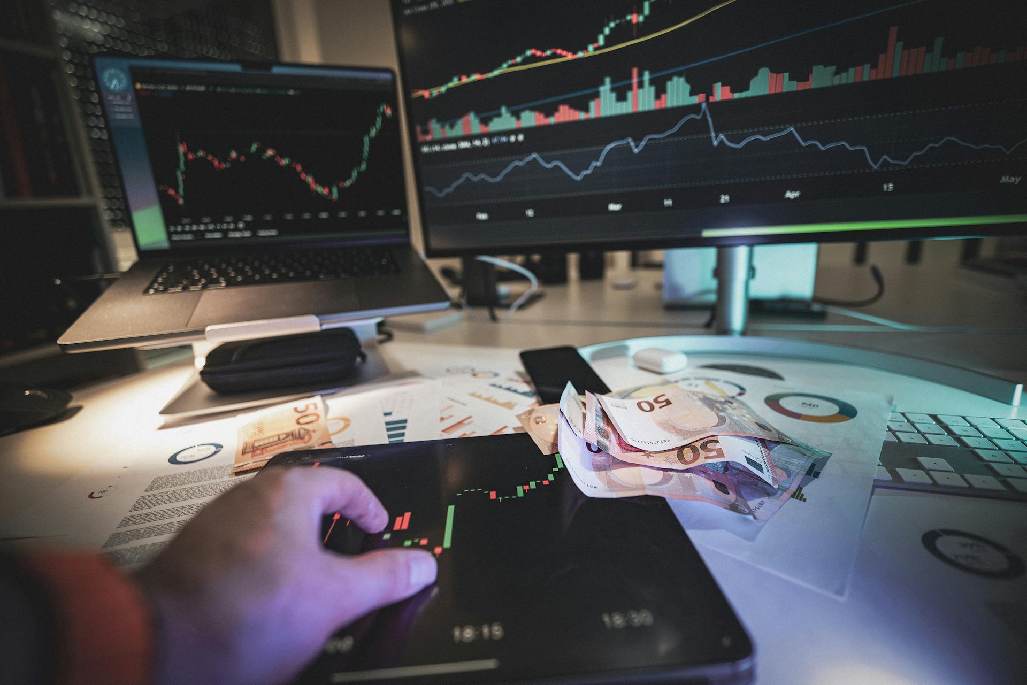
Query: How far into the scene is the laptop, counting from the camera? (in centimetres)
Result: It's about 65.6 cm away.
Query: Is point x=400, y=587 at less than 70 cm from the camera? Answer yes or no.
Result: Yes.
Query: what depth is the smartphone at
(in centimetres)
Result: Roughly 54.4 cm.
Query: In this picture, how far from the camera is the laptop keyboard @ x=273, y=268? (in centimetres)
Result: Somewhere near 63.8 cm.
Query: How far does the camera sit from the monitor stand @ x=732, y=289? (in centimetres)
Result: Approximately 62.5 cm.
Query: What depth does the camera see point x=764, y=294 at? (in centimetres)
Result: Around 80.2 cm.
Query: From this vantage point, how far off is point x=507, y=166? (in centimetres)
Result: Roughly 63.7 cm from the viewpoint.
